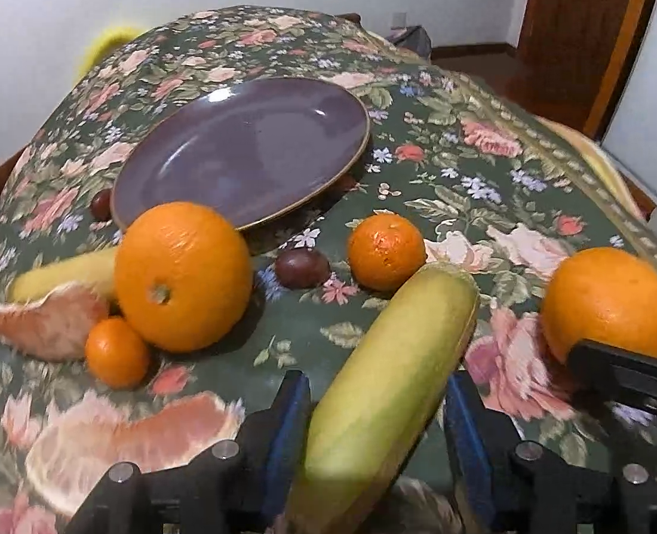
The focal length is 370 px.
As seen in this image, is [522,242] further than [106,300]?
Yes

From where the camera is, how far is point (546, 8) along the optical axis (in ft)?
4.61

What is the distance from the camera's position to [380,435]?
0.10m

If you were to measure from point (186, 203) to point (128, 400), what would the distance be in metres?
0.10

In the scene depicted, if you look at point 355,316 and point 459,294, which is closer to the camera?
point 459,294

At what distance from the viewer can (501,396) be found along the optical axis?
0.429 ft

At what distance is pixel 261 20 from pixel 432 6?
4.854 feet

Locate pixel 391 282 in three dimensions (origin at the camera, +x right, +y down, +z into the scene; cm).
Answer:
(2.8, 0.7, 16.4)

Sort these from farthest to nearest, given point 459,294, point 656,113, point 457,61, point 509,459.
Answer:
point 457,61 → point 656,113 → point 459,294 → point 509,459

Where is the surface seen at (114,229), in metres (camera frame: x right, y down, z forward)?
(-0.153, -0.028, 0.230)

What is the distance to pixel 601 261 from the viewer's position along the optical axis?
11.7 cm

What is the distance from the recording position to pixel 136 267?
0.14 meters

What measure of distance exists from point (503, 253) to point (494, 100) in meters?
0.24

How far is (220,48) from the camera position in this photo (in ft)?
1.50

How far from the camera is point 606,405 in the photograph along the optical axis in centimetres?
11.8

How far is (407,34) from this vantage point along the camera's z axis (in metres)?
1.31

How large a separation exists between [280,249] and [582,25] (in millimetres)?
2118

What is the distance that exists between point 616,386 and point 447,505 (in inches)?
2.85

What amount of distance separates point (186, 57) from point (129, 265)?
0.45m

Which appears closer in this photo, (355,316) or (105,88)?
(355,316)

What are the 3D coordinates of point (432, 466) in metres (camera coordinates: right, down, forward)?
(0.036, 0.073, 0.116)

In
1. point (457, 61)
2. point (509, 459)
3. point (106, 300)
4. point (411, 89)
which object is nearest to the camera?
point (509, 459)

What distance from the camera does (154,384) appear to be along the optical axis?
154 millimetres
